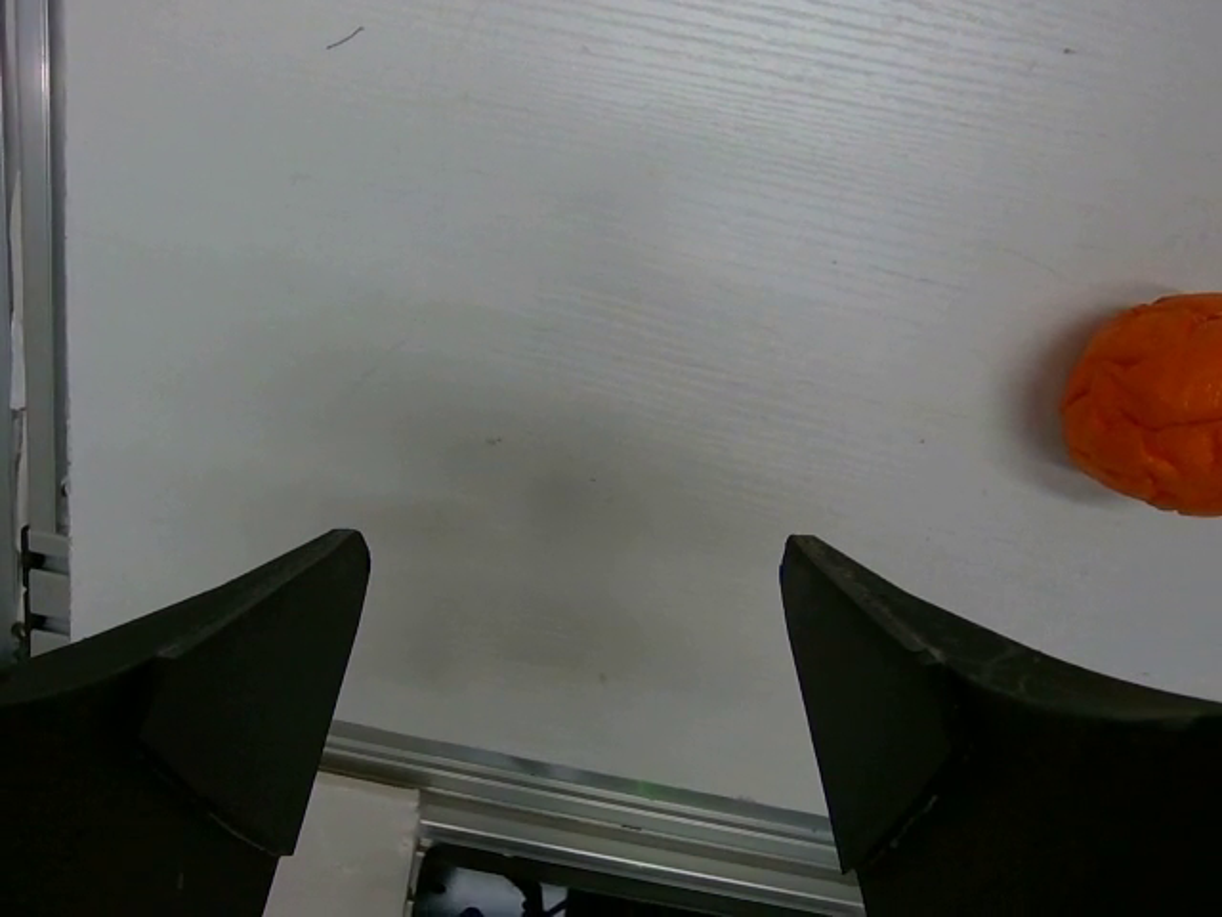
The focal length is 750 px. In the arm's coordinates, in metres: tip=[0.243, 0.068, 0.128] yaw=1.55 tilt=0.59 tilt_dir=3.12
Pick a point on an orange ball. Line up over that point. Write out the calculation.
Orange ball: pixel (1142, 392)
Where the gripper would land: (584, 415)
Error right in the picture ≈ 0.159 m
Error up in the picture ≈ 0.018 m
Picture right, in the arm's axes = (cos(yaw), sin(yaw)) = (cos(1.55), sin(1.55)) = (0.021, 1.000)
Picture up, in the arm's axes = (-sin(yaw), cos(yaw)) = (-1.000, 0.021)
Move = error right · picture right + error up · picture up = 0.159 · (0.021, 1.000) + 0.018 · (-1.000, 0.021) = (-0.015, 0.159) m
New position = tip + move = (0.243, 0.068) + (-0.015, 0.159) = (0.228, 0.227) m
Distance to move = √((-0.015)² + 0.159²) = 0.160 m
Lined up already (within 0.02 m)? 0.160 ≥ 0.02, so no
